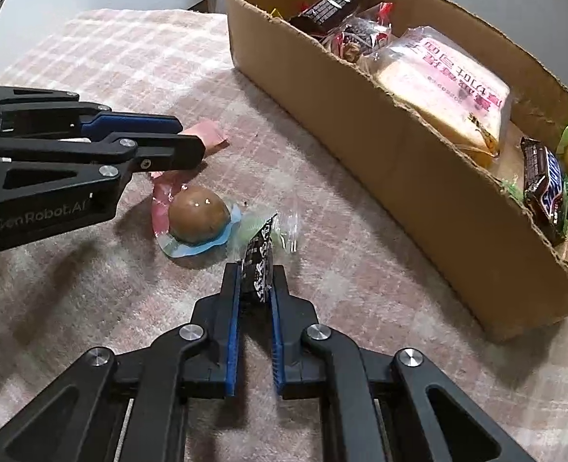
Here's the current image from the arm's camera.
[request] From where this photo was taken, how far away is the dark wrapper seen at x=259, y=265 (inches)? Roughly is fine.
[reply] 5 inches
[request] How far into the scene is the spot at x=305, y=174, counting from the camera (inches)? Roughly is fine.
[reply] 6 inches
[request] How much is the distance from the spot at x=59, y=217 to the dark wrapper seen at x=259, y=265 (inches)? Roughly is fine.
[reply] 3 inches
